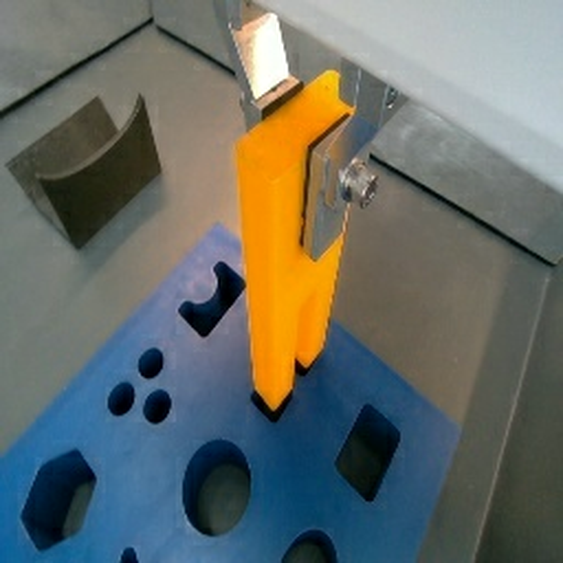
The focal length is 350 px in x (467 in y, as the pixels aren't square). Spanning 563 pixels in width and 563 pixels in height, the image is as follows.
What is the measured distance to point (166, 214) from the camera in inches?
15.07

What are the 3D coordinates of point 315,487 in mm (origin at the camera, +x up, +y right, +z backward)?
(-95, 25, -214)

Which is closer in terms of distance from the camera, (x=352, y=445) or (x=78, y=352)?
(x=352, y=445)

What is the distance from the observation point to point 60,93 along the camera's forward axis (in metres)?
0.484

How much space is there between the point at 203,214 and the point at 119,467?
0.725 feet

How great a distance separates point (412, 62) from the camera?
0.068 meters

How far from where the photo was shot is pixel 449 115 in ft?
0.223

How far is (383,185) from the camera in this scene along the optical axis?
0.405 meters

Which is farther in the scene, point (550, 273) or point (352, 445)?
point (550, 273)

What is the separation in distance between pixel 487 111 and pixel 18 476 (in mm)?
276

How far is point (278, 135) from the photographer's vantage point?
0.117 m

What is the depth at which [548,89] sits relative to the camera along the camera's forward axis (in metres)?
0.056

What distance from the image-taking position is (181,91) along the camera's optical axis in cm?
48.7

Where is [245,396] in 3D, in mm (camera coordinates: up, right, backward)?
(-59, -21, -239)

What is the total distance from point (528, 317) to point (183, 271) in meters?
0.324

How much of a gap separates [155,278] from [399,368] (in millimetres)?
241

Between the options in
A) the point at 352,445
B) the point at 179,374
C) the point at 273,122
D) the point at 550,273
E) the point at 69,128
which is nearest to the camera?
the point at 273,122

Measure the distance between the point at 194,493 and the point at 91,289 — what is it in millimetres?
191

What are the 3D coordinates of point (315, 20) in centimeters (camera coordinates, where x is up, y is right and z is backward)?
(4.5, 0.9, -7.8)

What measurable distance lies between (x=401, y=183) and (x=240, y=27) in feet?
1.104

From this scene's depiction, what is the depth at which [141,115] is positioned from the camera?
14.24 inches

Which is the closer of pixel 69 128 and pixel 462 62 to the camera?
pixel 462 62

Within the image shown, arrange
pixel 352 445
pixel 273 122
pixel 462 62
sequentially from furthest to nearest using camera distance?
pixel 352 445 > pixel 273 122 > pixel 462 62
